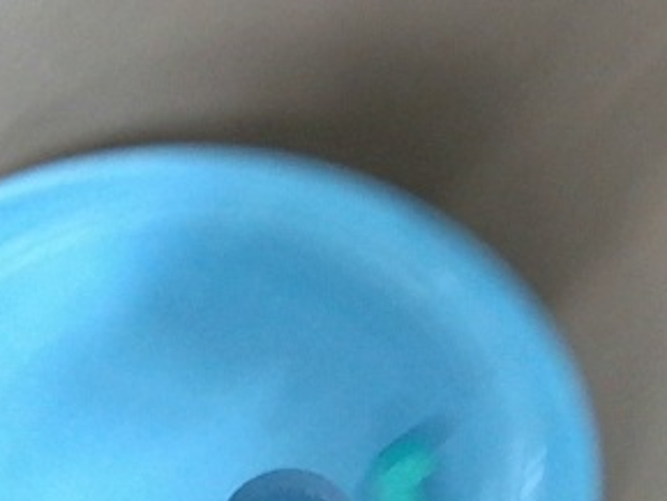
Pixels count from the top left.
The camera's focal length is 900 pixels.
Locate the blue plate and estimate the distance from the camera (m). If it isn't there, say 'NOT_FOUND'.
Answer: (38,407), 0.216 metres
